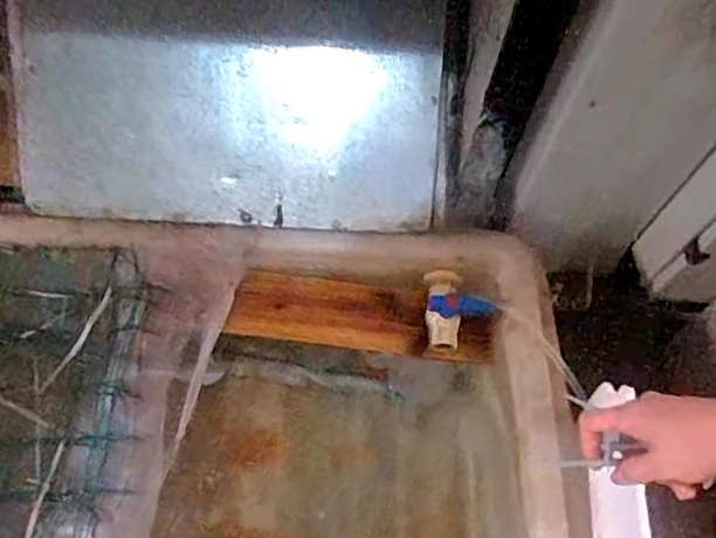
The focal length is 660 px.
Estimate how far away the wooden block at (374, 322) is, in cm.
83.5
